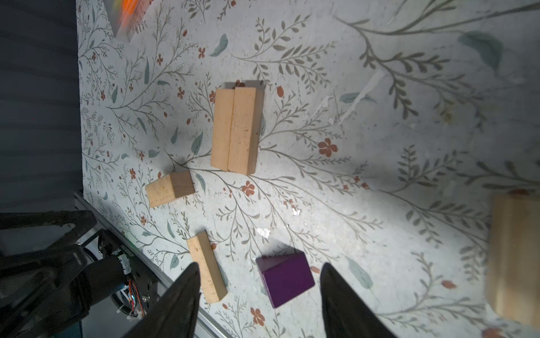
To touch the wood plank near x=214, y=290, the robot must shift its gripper 5.1 cm to the left, 13.4 cm down and 7.5 cm forward.
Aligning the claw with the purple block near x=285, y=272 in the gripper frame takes 2.4 cm to the right and 6.5 cm down.
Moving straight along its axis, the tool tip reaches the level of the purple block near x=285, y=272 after 4.6 cm.
